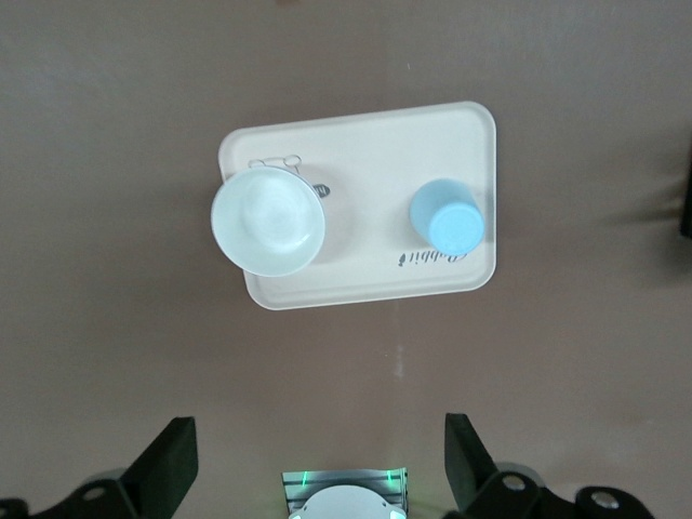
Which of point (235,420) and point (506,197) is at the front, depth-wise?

Point (506,197)

